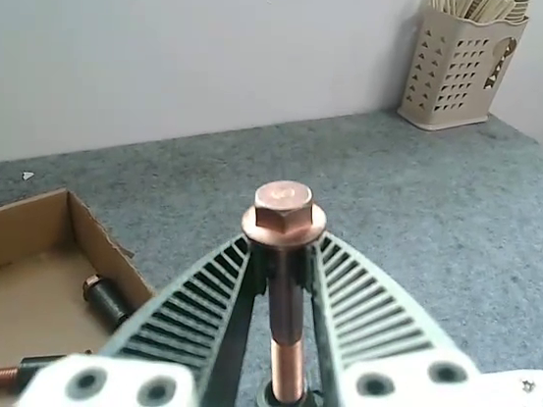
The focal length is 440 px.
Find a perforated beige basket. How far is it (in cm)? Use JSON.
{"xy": [461, 58], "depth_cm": 61.4}
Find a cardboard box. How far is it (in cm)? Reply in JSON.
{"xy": [38, 245], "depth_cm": 32.9}
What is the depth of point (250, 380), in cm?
28.6
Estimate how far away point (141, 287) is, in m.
0.282
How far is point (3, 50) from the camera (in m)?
0.385
